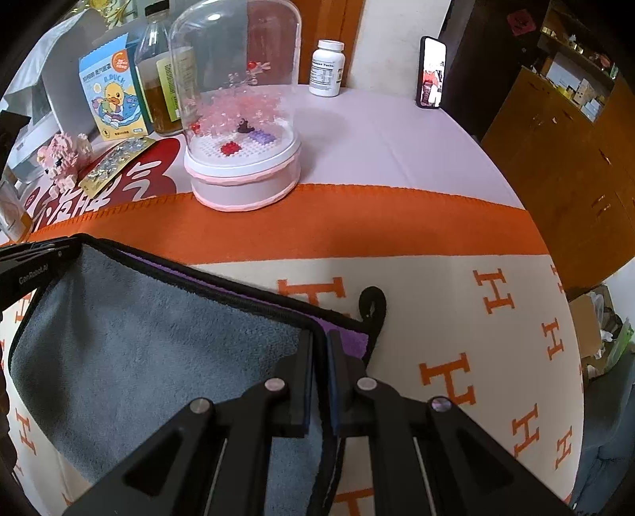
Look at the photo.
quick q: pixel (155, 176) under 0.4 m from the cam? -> Yes
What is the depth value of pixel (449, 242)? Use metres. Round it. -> Around 0.21 m
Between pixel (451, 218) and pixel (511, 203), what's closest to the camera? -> Pixel (451, 218)
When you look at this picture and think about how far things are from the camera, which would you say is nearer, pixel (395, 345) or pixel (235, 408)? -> Pixel (235, 408)
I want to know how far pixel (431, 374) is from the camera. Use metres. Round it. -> Around 0.15 m
